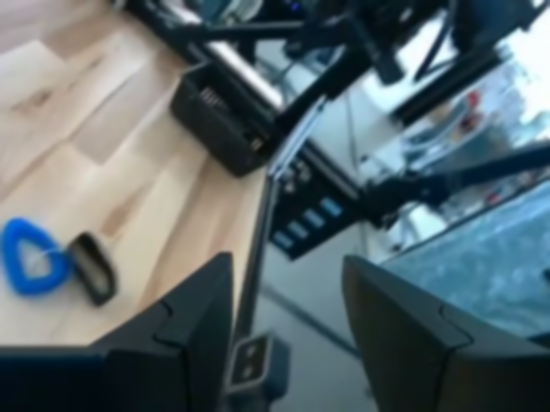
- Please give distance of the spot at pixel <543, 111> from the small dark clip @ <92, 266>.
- 14.6 feet
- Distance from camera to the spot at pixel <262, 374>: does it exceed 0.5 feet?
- yes
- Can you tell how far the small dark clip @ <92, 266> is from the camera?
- 0.9 feet
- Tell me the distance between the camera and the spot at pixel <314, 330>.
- 6.0 feet
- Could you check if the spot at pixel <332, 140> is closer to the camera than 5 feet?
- no
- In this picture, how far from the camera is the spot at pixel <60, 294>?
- 0.8 feet
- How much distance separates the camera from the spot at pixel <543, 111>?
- 12.1 feet
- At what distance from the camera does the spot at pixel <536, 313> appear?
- 5.4 feet
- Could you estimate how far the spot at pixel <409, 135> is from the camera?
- 12.1 feet
